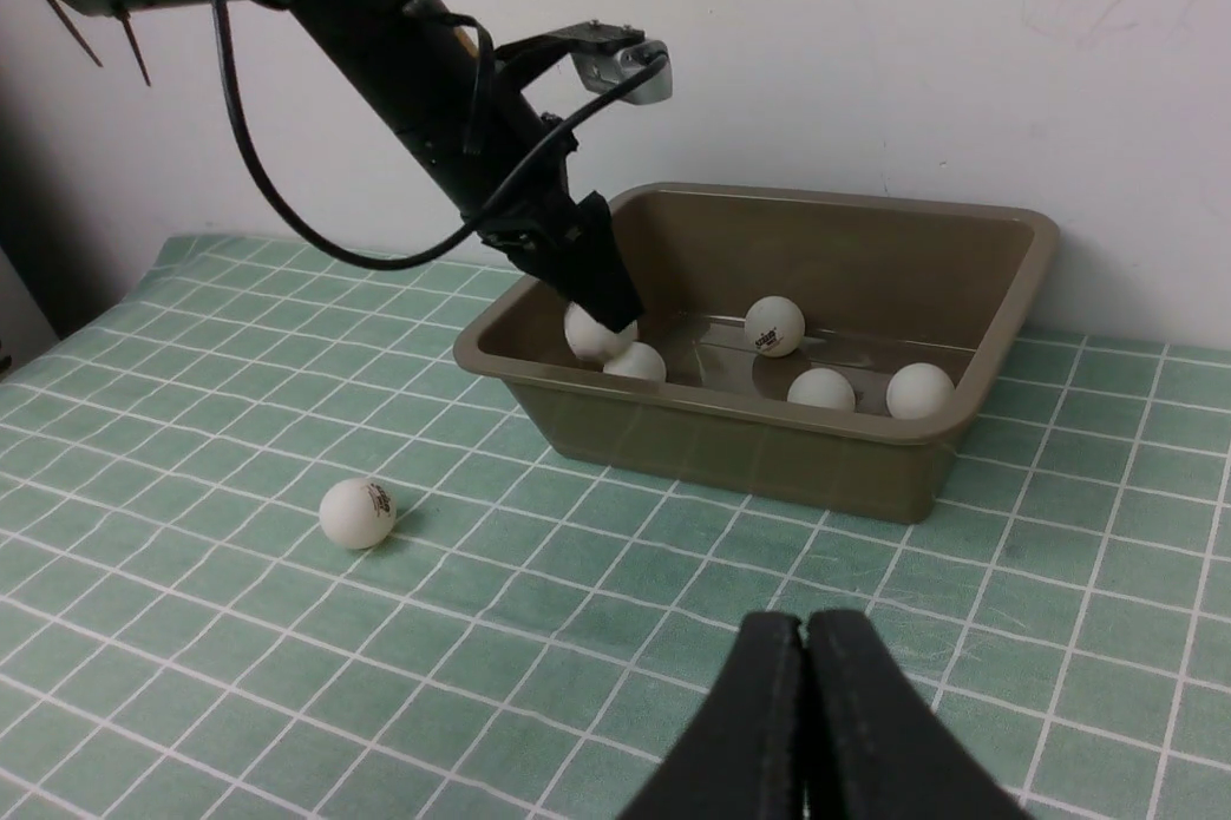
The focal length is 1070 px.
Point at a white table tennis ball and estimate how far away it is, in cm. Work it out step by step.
Location: (354, 503)
Opposite edges: (323, 497), (389, 530)
Size in the image = sqrt((389 - 323)**2 + (530 - 497)**2) = 74 px
True size ~ 4.1 cm
Depth = focal length * true size / size in the image = 1070 * 4.1 / 74 = 59.3 cm
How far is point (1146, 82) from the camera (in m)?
0.595
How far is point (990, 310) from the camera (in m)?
0.684
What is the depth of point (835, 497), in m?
0.585
